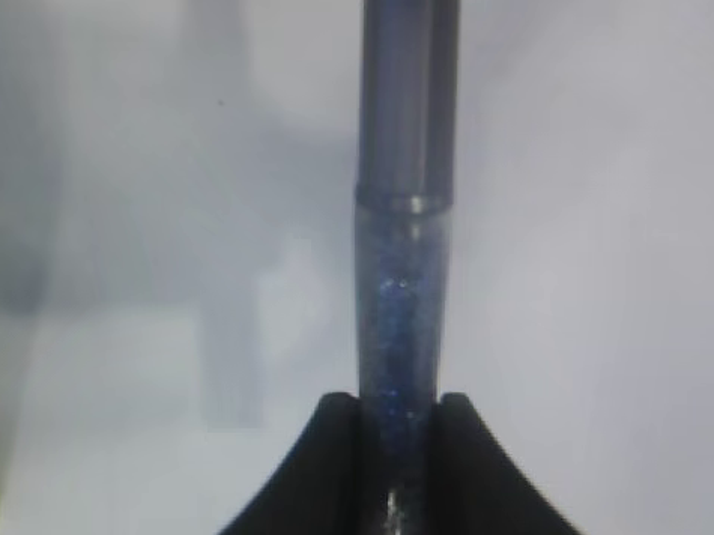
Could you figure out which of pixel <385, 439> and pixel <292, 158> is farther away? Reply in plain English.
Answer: In terms of distance to the camera, between pixel <385, 439> and pixel <292, 158> the larger belongs to pixel <292, 158>.
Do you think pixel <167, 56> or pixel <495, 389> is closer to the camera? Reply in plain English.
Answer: Between pixel <167, 56> and pixel <495, 389>, the one more in the foreground is pixel <167, 56>.
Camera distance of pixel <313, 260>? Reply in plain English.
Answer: The camera is separated from pixel <313, 260> by 19.5 cm.
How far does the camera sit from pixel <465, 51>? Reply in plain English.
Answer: The distance between the lens and pixel <465, 51> is 18.2 cm.
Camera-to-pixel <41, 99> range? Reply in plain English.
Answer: In this image, the depth of pixel <41, 99> is roughly 17.9 cm.
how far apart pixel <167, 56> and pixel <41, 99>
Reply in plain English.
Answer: Measured point to point, pixel <167, 56> and pixel <41, 99> are 3.2 cm apart.
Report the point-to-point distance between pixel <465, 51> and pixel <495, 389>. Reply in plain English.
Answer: As the crow flies, pixel <465, 51> to pixel <495, 389> is 9.3 cm.
